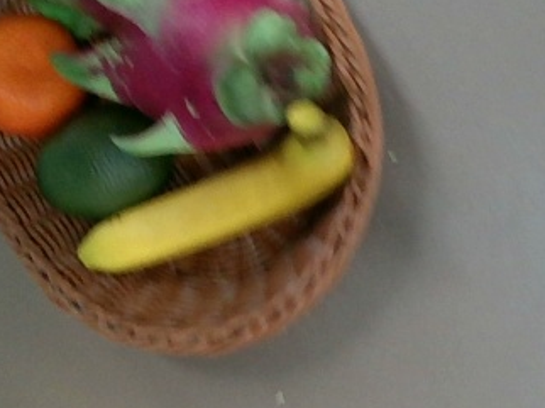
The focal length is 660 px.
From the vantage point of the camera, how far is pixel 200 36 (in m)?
0.312

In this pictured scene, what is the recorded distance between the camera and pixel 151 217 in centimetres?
39.3

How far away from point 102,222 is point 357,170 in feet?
0.531

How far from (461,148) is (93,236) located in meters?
0.229

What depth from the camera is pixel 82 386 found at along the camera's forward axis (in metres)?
0.482

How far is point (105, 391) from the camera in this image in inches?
18.79

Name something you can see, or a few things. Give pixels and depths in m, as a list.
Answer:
- banana [225, 209]: 0.382 m

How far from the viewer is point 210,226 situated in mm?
385

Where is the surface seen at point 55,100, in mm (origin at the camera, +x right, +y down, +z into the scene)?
(-122, -58, 390)

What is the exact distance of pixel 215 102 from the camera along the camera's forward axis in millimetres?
318

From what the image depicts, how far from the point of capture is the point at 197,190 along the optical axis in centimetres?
39.0

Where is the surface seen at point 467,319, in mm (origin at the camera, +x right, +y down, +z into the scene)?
(124, 73, 402)

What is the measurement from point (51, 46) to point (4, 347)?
0.774 feet

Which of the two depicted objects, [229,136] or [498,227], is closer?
[229,136]

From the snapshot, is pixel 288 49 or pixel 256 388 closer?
pixel 288 49

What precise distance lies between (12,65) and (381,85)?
8.39 inches

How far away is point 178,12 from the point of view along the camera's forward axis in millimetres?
315

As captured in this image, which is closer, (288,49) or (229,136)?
(288,49)
